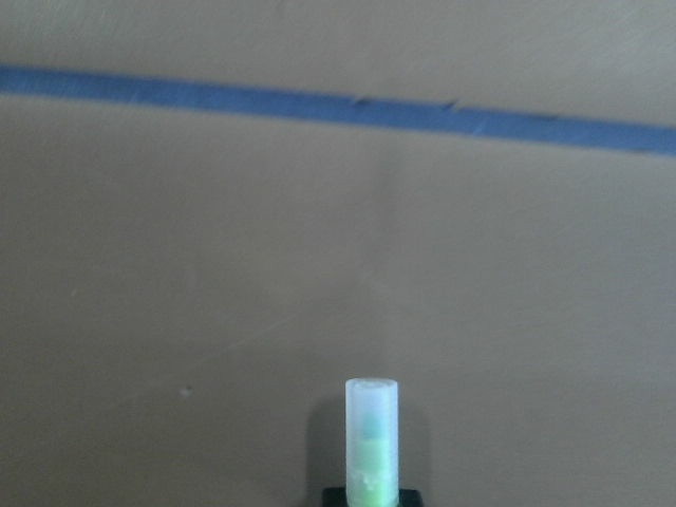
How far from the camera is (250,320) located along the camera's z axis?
0.536ft

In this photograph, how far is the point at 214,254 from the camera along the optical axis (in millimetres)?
165

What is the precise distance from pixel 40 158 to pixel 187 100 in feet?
0.177

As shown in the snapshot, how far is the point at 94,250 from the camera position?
165mm

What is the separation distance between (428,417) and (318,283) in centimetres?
5.7

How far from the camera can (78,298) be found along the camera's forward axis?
6.47 inches

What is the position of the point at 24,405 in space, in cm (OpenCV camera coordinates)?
(-10.4, 4.9, 16.2)

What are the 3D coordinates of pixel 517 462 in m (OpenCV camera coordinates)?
(0.058, 0.067, 0.160)

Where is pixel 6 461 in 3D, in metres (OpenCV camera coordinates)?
(-0.110, 0.068, 0.161)

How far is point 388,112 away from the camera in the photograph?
0.550 feet

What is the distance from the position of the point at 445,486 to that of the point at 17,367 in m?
0.147

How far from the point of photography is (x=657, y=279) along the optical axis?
16.4 cm

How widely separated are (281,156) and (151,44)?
0.197ft

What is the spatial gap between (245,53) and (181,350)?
10.3 cm

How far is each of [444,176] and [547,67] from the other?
5.3 cm

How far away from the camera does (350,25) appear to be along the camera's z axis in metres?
0.170

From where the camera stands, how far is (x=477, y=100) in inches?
6.61

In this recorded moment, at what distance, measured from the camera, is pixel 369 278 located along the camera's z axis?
164mm
